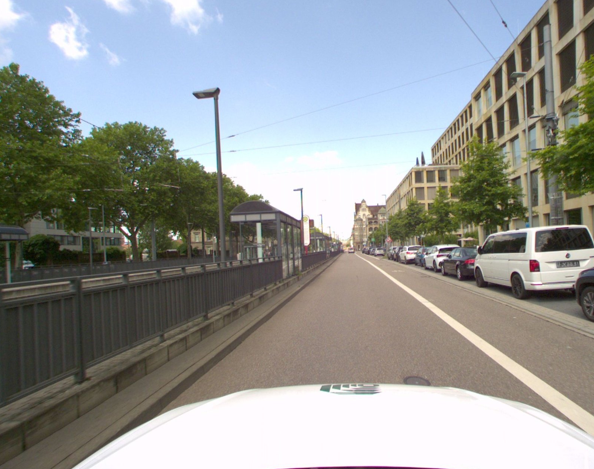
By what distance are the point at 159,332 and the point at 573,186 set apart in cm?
1329

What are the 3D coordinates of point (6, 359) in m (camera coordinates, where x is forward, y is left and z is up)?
(2.90, 2.07, -0.90)

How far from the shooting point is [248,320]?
7537 millimetres

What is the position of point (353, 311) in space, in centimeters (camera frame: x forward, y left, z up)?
(864, -142, -185)

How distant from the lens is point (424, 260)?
22.8 meters

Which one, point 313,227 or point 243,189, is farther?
point 243,189

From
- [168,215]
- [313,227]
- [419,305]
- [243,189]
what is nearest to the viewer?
[419,305]

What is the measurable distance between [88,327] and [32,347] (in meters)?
0.57

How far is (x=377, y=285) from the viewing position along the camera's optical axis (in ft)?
46.8

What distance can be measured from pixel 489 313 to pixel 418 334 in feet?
8.79

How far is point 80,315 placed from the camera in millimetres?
3594

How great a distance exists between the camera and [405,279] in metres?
16.9

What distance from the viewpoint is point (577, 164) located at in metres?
10.8

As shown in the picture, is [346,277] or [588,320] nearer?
[588,320]

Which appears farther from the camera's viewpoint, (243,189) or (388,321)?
(243,189)

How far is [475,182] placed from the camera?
22454 millimetres

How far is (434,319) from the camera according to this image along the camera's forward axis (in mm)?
7213

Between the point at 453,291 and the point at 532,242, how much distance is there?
3.58 m

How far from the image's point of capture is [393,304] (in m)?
9.36

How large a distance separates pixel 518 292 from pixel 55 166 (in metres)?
33.3

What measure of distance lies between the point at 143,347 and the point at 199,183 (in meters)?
46.1

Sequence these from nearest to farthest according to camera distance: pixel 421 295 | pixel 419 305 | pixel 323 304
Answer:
pixel 419 305 → pixel 323 304 → pixel 421 295

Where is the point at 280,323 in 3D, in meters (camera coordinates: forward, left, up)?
(7.57, 0.30, -1.84)
